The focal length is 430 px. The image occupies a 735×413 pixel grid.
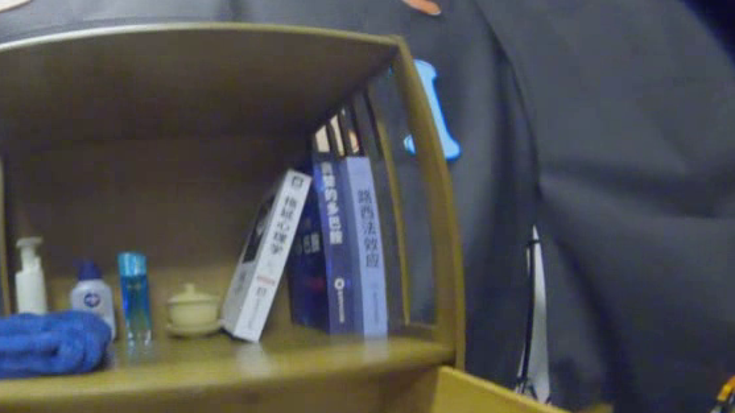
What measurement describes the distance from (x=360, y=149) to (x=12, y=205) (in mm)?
562

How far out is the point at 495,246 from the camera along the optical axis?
1045mm

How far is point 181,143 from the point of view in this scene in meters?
0.69

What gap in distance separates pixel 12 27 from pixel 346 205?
790 millimetres

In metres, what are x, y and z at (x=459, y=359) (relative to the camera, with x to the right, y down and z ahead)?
(0.102, 0.163, 0.408)

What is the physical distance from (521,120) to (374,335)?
1017mm

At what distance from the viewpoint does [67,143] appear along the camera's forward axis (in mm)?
573

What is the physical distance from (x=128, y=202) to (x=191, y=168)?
0.416ft

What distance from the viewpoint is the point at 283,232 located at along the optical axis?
548 millimetres

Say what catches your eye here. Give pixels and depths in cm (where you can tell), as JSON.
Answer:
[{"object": "white pump bottle", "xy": [29, 277], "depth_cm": 46.1}, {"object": "small white bottle", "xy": [91, 296], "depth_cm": 49.9}, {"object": "countertop shelf", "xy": [310, 358]}, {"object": "folded blue towel", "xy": [20, 343], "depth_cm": 27.1}, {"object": "cream lidded cup", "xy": [194, 310], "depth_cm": 53.2}]

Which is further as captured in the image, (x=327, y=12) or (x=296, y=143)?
(x=327, y=12)

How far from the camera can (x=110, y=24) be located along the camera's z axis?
0.70 meters

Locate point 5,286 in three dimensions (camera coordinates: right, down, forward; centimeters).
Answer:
(-53.1, 11.3, 46.8)

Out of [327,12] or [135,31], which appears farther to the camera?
[327,12]

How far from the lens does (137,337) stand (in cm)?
51.1

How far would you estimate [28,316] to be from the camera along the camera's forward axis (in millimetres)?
362

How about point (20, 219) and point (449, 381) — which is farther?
point (20, 219)

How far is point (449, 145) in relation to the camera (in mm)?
1031
